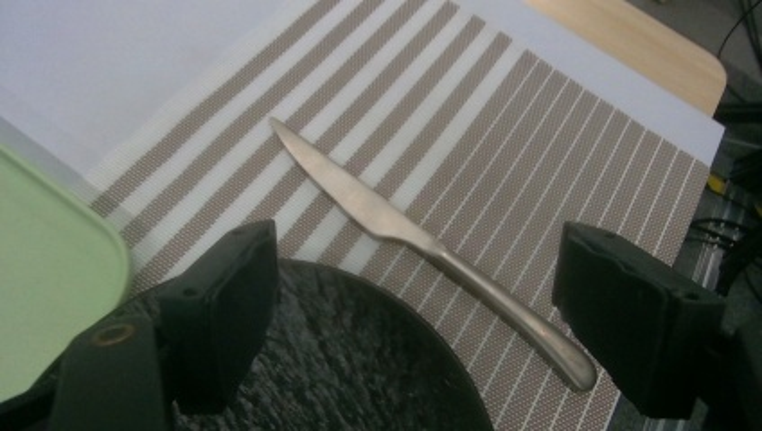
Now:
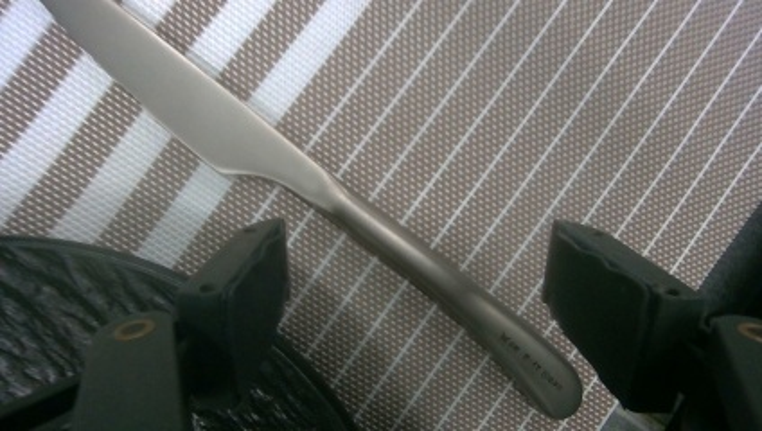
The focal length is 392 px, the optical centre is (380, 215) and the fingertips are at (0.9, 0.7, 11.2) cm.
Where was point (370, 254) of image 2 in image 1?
[457, 285]
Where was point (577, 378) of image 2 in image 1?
[594, 367]
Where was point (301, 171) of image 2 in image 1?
[417, 236]
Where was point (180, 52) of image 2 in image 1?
[354, 178]
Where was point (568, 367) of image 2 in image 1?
[587, 359]
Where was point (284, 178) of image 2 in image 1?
[408, 240]
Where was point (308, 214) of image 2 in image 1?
[421, 262]
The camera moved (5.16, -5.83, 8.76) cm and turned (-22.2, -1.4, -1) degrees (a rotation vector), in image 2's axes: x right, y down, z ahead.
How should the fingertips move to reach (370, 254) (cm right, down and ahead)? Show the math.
Match in image 1: (457, 285)
Lens distortion: small
With the camera's turn undone = (457, 285) rotated by (22.2, 1.4, 1) degrees = (468, 133)
Disparity in y = 133 - 254 = -121 px
Pixels from centre = 133 - 215 = -82 px
Depth = (focal length * move down - pixels from centre * move ahead) / disparity = (392 * (-5.83) - (-82) * 8.76) / (-121) = (-2285.36 - (-718.32)) / (-121) = -1567.04 / (-121) = 13.0 cm
Right of the camera = (x - centre x) * depth / focal length = (370 - 380) * 13.0 / 392 = -0.3 cm
Down from the camera = (y - centre y) * depth / focal length = (254 - 215) * 13.0 / 392 = 1.3 cm
From the fingertips = (right, down, depth) - fingertips = (-0.3, 1.3, 13.0) - (0.9, 0.7, 11.2) = (-1.2, 0.6, 1.8) cm
Is that point where the fingertips would close? maybe
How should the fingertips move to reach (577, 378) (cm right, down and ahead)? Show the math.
Match in image 1: (594, 367)
Lens distortion: small
With the camera's turn undone = (594, 367) rotated by (22.2, 1.4, 1) degrees = (590, 212)
Disparity in y = 212 - 378 = -166 px
Pixels from centre = 212 - 215 = -3 px
Depth = (focal length * move down - pixels from centre * move ahead) / disparity = (392 * (-5.83) - (-3) * 8.76) / (-166) = (-2285.36 - (-26.28)) / (-166) = -2259.08 / (-166) = 13.6 cm
Right of the camera = (x - centre x) * depth / focal length = (577 - 380) * 13.6 / 392 = 6.8 cm
Down from the camera = (y - centre y) * depth / focal length = (378 - 215) * 13.6 / 392 = 5.7 cm
From the fingertips = (right, down, depth) - fingertips = (6.8, 5.7, 13.6) - (0.9, 0.7, 11.2) = (5.9, 5.0, 2.4) cm
Is that point where the fingertips would close? no
